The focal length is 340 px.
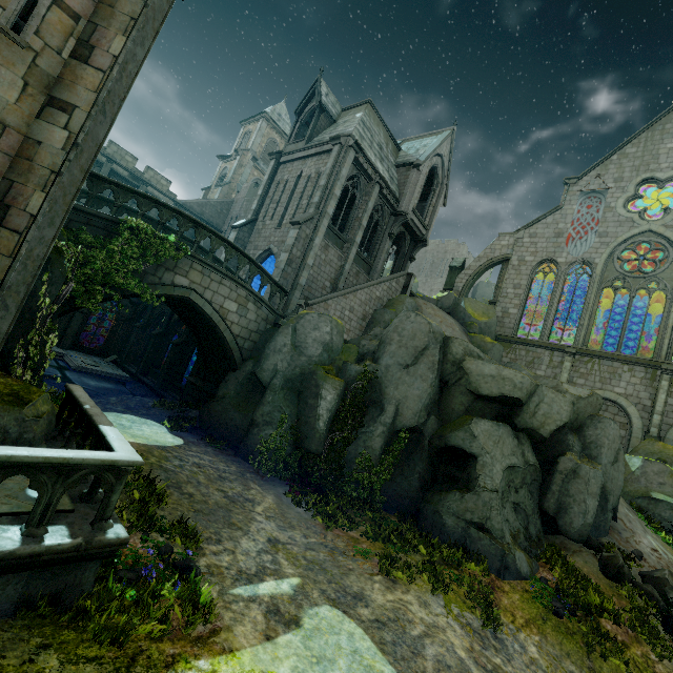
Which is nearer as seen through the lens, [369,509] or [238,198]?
[369,509]

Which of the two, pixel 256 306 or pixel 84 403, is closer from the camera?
pixel 84 403

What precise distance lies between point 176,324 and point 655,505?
2745 cm

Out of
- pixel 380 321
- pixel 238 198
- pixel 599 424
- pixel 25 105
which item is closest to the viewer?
pixel 25 105

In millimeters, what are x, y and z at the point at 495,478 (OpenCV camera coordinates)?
(5304, 4744, 11203)

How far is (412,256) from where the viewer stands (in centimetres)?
2850

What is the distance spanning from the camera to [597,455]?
1288cm

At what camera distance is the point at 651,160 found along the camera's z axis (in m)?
24.7

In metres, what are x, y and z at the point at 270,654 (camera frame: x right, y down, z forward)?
(-0.96, 4.63, 4.89)

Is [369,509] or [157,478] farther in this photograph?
[369,509]

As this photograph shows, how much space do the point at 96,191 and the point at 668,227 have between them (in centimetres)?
3252

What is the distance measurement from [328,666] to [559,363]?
81.2 feet

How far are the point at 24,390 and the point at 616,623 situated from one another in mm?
14298

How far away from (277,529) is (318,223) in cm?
1627

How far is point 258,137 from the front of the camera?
1633 inches

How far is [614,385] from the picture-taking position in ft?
71.1

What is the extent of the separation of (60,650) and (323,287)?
1943 centimetres

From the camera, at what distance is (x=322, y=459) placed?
1313 cm

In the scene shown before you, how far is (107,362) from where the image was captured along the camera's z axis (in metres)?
24.2

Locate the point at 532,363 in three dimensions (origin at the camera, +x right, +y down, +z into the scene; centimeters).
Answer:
(1449, 198, 2486)

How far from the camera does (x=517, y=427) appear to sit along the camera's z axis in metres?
12.8

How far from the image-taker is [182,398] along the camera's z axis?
17.5 m

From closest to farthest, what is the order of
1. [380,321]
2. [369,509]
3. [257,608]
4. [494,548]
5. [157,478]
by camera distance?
[257,608], [157,478], [494,548], [369,509], [380,321]
